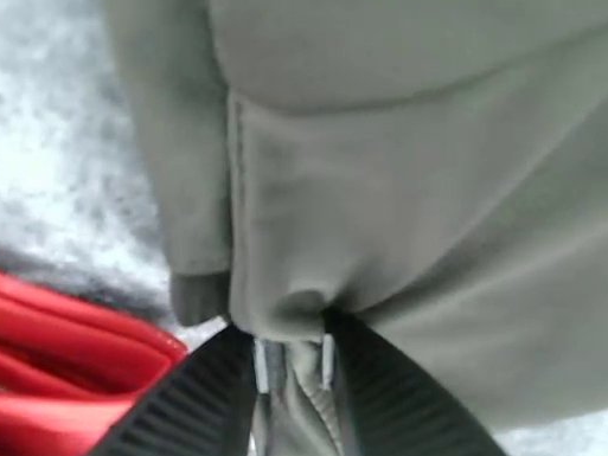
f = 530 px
For this image, determine the depth of pixel column 437, row 295. Answer in cm. A rough figure will do.
Answer:
12
For this image, determine the depth of pixel column 368, row 454. Answer in cm. A rough figure will do.
Answer:
8
For this image, determine the depth of pixel column 204, row 363. Answer in cm. A rough figure will do.
Answer:
11
For this image, determine the depth of pixel column 455, row 296. Answer in cm. A rough figure will do.
Answer:
12
For this image, determine the depth of pixel column 548, row 448. Answer in cm. A rough figure will do.
Answer:
19
